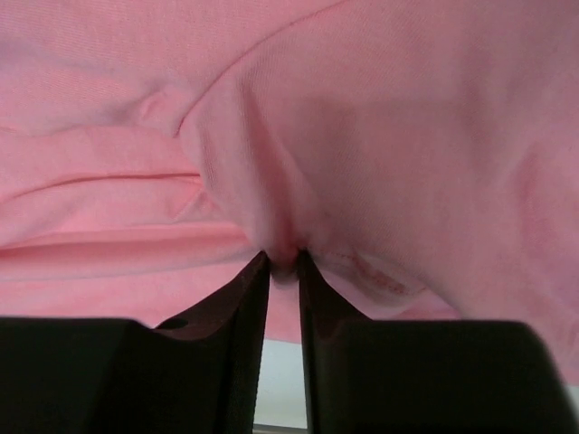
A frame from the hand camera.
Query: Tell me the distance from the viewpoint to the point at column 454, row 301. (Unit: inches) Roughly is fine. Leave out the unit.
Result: 6
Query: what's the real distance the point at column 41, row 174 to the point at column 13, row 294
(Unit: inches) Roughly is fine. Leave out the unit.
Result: 3
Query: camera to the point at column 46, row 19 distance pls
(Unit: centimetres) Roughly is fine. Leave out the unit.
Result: 9
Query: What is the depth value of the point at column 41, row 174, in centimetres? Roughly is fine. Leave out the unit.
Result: 13
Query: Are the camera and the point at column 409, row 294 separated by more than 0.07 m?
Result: yep
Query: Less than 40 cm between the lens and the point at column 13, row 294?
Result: yep
